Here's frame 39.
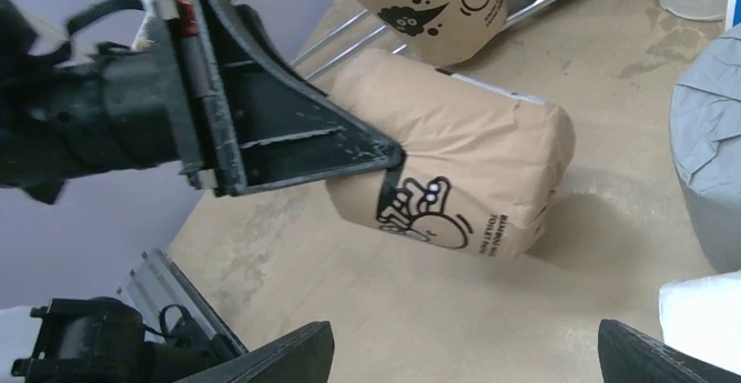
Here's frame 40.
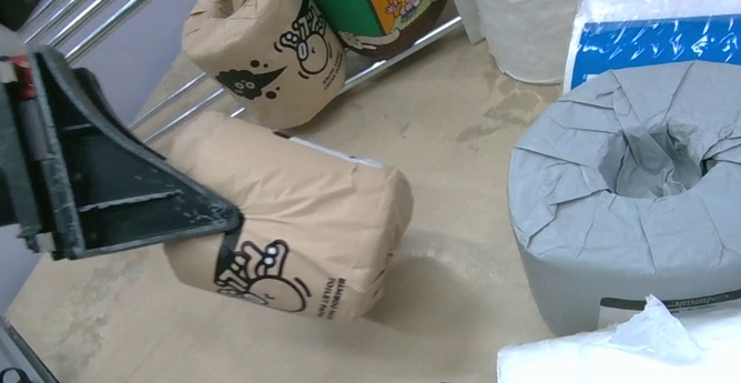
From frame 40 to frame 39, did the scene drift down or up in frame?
up
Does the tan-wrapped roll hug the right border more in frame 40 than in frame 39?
no
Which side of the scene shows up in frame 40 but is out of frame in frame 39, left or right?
right
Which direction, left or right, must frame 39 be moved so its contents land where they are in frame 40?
left
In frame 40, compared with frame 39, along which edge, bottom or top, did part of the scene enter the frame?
top
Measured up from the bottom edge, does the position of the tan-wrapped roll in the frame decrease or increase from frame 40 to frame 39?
increase
